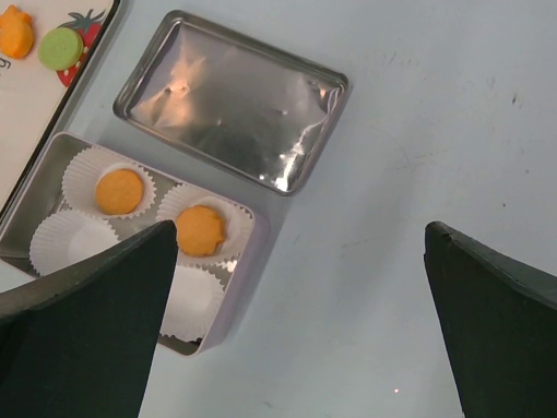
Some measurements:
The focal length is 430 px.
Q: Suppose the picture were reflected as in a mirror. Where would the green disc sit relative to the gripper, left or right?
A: right
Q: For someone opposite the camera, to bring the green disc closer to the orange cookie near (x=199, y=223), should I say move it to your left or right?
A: left
